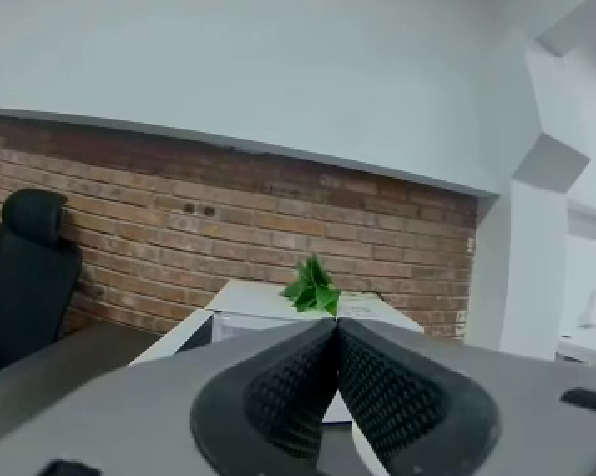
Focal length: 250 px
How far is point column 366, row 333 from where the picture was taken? 9.8 cm
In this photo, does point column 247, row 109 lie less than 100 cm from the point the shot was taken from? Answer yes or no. Yes
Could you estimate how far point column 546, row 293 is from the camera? 74.9 cm
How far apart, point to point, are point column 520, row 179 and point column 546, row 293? 49.9 cm
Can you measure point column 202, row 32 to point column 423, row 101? 83.5 cm
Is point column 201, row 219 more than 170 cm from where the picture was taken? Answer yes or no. No
